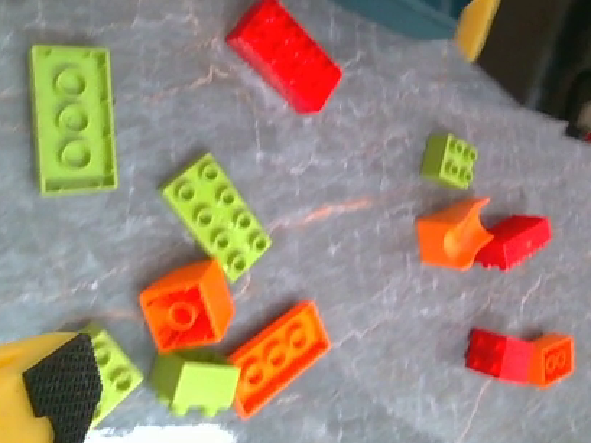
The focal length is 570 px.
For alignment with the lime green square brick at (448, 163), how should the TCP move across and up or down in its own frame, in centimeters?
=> It's 6.5 cm right and 10.8 cm down in the gripper's frame.
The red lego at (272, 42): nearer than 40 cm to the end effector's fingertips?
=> yes
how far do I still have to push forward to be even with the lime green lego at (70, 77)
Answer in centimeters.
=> Roughly 16.9 cm.
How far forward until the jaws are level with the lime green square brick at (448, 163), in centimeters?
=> Approx. 28.3 cm.
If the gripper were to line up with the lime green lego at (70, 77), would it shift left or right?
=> left
